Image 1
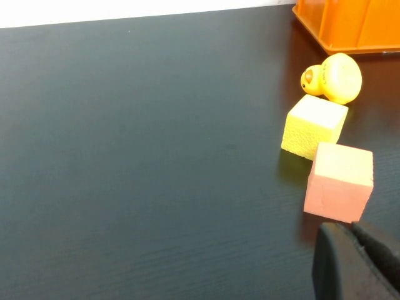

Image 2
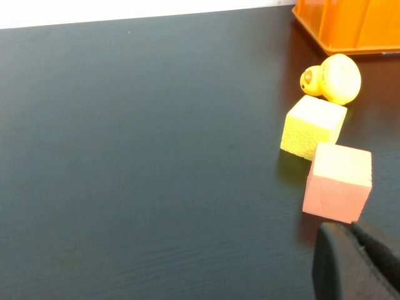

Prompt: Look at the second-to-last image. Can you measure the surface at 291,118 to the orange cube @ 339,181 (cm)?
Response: 6.7 cm

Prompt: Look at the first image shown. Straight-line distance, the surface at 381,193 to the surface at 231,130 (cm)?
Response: 12.2 cm

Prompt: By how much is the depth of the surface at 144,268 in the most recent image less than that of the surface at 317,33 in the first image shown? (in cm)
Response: 21.6 cm

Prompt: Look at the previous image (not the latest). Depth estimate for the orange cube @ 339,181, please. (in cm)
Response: 22.4 cm

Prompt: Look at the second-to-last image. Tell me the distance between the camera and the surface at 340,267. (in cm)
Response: 8.3 cm

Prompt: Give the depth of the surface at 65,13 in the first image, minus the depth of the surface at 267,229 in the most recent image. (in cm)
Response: 26.0 cm

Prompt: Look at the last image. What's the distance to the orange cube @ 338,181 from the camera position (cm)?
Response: 22.5 cm

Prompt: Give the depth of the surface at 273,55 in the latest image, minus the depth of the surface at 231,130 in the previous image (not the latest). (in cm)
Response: 10.4 cm

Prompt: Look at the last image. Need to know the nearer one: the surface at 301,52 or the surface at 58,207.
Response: The surface at 58,207

